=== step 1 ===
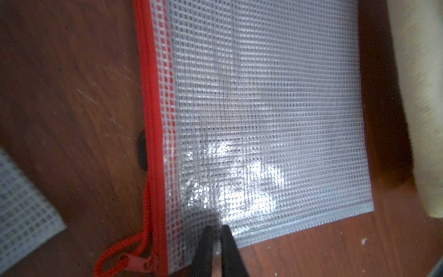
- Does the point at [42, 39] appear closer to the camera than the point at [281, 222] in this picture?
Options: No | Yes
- Yes
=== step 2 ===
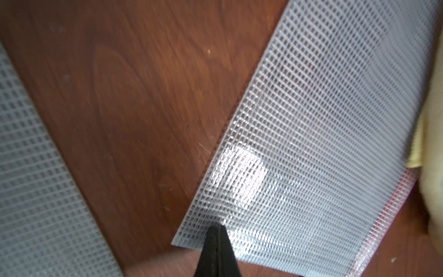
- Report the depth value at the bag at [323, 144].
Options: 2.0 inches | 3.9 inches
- 3.9 inches
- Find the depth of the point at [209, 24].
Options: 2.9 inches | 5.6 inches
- 2.9 inches
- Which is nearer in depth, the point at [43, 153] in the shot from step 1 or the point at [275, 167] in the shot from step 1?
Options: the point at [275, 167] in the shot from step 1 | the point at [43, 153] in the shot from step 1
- the point at [43, 153] in the shot from step 1
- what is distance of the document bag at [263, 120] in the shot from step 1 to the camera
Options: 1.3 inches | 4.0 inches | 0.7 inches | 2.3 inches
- 4.0 inches
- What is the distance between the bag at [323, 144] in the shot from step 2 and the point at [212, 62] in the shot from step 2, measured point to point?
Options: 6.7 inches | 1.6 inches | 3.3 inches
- 3.3 inches
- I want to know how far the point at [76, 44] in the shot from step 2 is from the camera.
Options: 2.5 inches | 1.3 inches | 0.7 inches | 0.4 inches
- 2.5 inches
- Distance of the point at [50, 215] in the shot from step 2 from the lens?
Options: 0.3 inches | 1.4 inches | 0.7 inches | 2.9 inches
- 2.9 inches
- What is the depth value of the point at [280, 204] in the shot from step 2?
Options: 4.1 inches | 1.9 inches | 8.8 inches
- 4.1 inches
